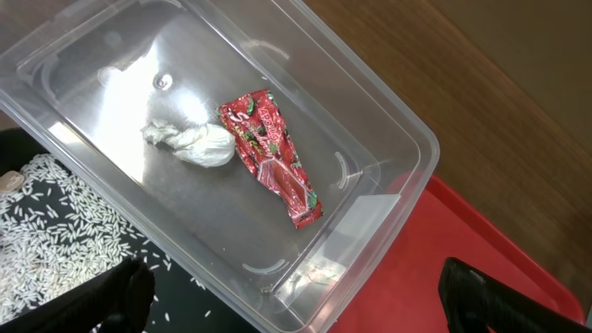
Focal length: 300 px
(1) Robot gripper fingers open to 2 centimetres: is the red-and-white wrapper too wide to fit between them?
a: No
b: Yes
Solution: b
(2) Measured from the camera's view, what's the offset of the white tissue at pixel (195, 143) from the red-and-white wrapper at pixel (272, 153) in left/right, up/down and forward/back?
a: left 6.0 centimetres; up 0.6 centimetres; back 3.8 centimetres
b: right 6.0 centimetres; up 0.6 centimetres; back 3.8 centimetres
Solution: a
